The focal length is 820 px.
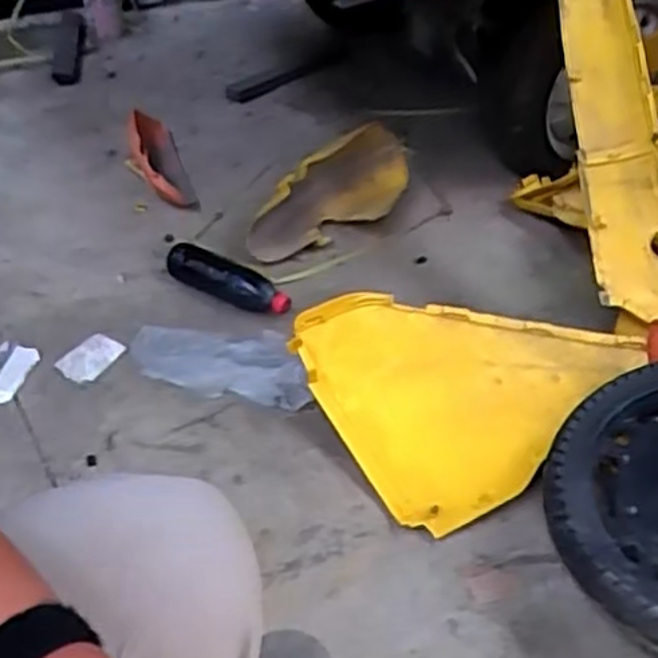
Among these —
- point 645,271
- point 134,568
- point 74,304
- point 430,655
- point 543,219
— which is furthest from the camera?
point 543,219

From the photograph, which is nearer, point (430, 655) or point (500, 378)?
point (430, 655)

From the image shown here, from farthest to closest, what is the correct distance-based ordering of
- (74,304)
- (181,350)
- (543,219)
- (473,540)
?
1. (543,219)
2. (74,304)
3. (181,350)
4. (473,540)

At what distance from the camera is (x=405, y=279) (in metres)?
1.416

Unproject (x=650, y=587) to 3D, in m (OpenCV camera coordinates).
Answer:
(0.314, 0.252, 0.807)

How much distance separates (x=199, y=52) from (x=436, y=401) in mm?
1232

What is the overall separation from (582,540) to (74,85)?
1.402 m

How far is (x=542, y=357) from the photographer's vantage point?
108.9 cm

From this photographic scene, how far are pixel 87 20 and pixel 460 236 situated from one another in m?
1.006

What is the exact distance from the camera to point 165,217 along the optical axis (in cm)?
143.0

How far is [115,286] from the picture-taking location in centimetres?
133.8

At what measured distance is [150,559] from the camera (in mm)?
399

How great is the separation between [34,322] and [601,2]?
1009 mm

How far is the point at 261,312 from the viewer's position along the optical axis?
124.6cm

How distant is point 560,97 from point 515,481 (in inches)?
33.46

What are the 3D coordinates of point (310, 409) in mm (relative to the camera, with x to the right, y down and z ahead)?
(-26, 109, 1120)

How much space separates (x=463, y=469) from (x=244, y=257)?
0.535 meters

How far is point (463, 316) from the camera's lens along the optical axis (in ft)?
3.700

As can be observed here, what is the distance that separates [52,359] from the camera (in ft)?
3.947

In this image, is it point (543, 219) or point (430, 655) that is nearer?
point (430, 655)

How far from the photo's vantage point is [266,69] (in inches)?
83.47

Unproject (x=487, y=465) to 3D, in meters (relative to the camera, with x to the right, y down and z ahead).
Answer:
(0.197, 0.170, 1.030)

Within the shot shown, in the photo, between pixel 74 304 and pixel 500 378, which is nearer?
pixel 500 378
